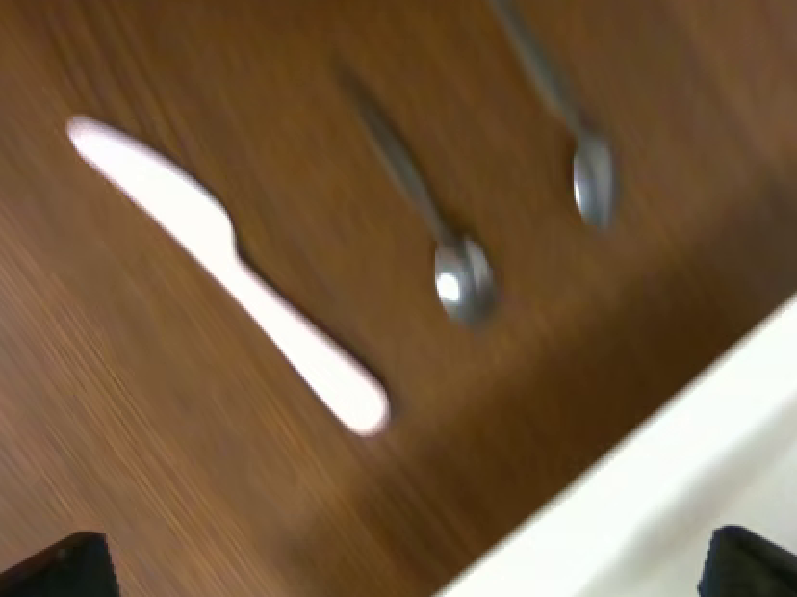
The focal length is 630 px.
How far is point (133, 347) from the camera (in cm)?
26.1
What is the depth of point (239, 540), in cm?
26.5
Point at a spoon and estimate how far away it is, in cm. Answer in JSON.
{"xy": [593, 155], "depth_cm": 30.1}
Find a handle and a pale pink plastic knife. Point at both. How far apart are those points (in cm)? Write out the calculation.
Handle: pixel (341, 380), depth ≈ 27.7 cm
Pale pink plastic knife: pixel (174, 199), depth ≈ 26.7 cm
Offset across the image ≈ 10.5 cm
Depth offset = 27.7 - 26.7 = 1.0 cm
Straight-line distance = √(offset across the image² + depth offset²) = √(10.5² + 1.0²) = 10.5 cm
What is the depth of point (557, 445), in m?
0.297
